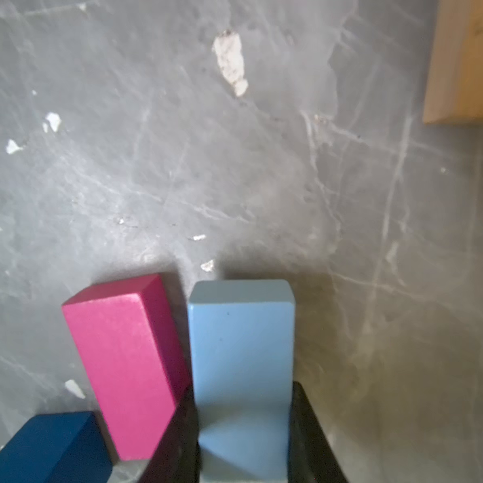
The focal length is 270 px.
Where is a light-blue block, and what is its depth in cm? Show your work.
Position in the image: (241, 312)
Edges: (193, 380), (292, 380)
Span in pixels = 292 - 193 = 99 px
Physical span ≈ 2.9 cm
Distance from the camera = focal length × physical span / span in pixels = 270 × 2.9 / 99 = 7.9 cm
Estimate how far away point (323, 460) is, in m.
0.063
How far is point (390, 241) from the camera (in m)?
0.087
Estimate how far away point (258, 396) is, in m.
0.080
